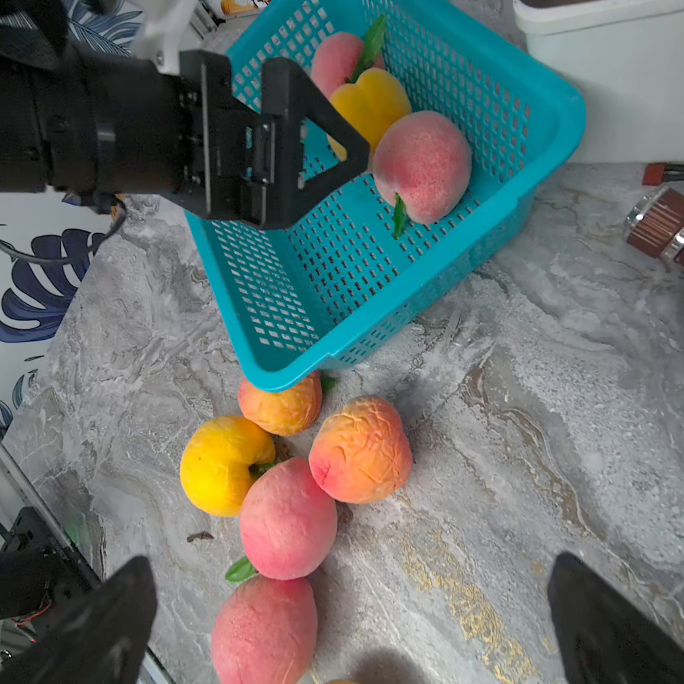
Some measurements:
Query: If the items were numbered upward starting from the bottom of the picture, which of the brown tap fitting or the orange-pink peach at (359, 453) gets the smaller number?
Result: The orange-pink peach.
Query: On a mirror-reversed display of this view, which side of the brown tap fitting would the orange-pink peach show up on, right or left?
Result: Right.
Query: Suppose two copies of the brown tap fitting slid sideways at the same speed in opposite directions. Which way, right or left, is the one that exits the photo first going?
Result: Right.
